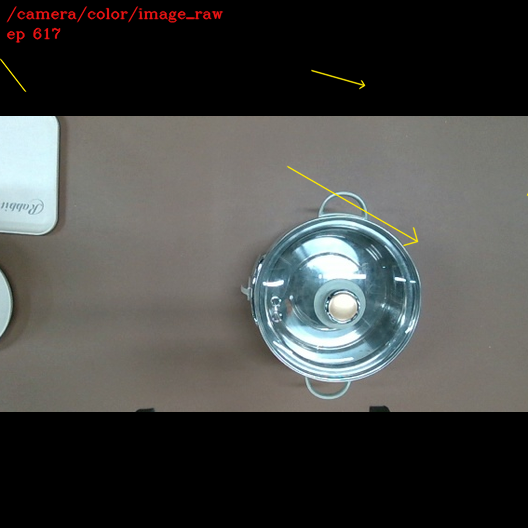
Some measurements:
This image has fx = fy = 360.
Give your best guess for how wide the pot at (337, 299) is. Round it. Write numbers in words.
Twenty-five centimetres.

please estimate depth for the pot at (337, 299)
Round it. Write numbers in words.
Forty-eight centimetres.

